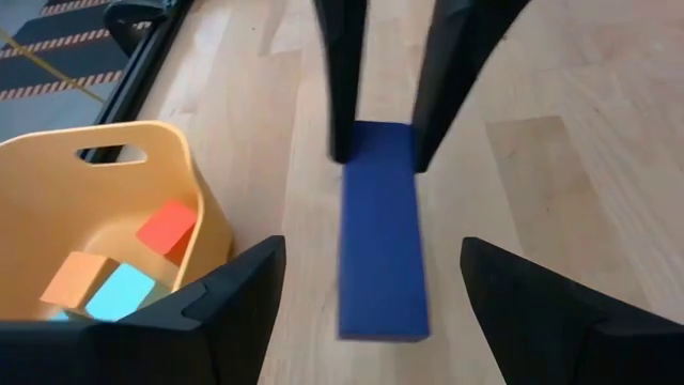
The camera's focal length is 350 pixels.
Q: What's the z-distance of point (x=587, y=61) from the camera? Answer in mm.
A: Roughly 251 mm from the viewpoint.
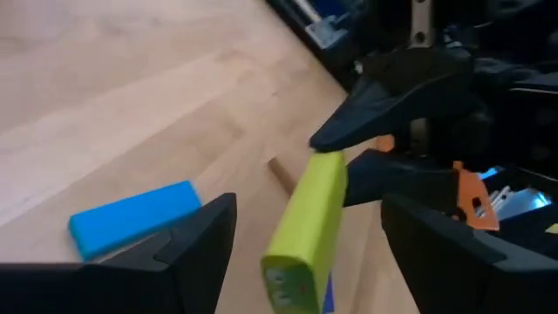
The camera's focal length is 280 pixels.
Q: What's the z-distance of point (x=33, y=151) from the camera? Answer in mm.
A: Roughly 169 mm from the viewpoint.
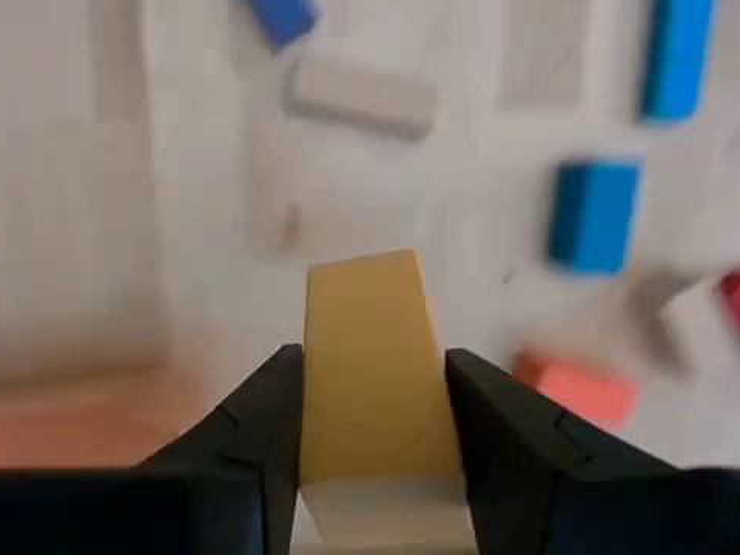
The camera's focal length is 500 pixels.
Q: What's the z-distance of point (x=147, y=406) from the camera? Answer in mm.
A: Roughly 233 mm from the viewpoint.
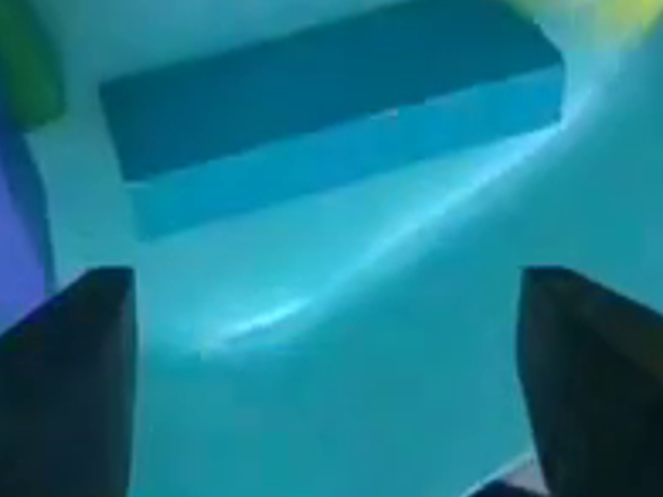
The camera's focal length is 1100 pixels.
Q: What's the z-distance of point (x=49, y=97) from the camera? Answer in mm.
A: Roughly 174 mm from the viewpoint.
